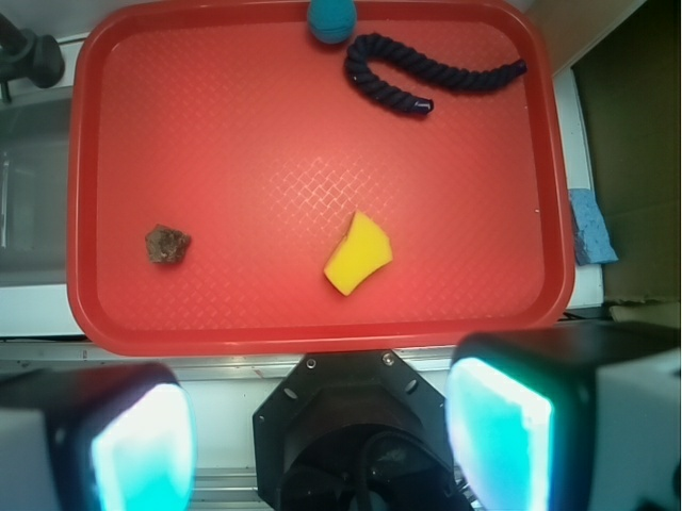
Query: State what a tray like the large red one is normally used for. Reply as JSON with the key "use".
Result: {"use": "carrying or serving food and drinks"}
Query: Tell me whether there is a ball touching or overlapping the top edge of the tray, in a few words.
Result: Yes, there is.
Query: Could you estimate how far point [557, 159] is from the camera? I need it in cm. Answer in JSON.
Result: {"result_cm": 29}
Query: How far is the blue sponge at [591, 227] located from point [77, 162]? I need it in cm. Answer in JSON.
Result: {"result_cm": 44}
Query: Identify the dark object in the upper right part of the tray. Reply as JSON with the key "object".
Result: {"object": "short piece of thick twisted rope"}
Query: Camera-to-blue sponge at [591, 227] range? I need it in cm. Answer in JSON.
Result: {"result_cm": 29}
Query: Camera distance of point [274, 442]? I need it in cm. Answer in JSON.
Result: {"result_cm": 26}
